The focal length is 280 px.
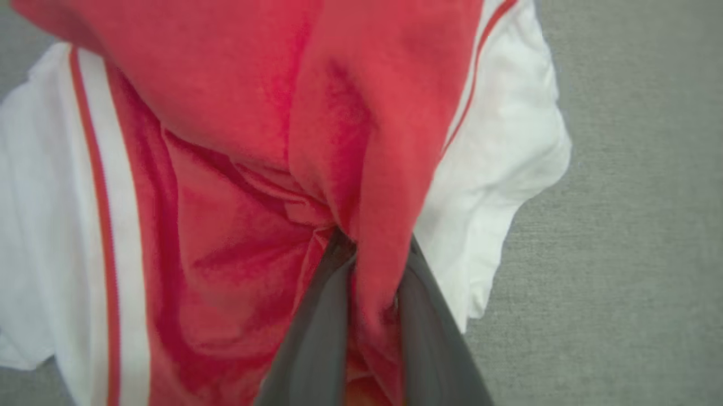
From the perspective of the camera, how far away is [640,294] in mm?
121

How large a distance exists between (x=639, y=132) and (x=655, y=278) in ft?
0.252

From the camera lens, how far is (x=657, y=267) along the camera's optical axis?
12.4 centimetres

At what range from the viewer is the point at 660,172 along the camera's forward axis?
0.137m

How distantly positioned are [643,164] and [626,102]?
0.122 feet

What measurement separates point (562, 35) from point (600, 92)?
41 mm

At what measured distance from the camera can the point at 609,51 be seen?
157 mm

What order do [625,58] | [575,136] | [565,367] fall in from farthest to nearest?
[625,58]
[575,136]
[565,367]

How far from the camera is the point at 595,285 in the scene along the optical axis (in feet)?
0.393

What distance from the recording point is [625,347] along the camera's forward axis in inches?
4.53

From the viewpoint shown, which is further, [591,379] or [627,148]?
[627,148]

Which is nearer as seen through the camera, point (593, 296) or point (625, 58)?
point (593, 296)

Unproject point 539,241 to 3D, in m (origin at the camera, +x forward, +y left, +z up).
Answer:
(0.122, -0.080, -0.021)

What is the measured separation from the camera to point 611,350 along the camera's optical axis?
0.375ft

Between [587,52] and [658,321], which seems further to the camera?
[587,52]

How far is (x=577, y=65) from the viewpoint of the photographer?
5.95 inches

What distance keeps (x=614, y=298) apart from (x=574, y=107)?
9.6 cm

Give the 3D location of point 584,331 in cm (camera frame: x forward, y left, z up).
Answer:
(11.5, -9.7, -6.0)

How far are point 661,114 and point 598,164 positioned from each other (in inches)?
2.45

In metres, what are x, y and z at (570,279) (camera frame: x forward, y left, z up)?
(0.119, -0.093, -0.038)

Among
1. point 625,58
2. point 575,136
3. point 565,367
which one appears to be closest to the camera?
point 565,367

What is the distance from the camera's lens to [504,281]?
11.6cm

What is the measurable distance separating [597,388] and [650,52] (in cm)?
19.8
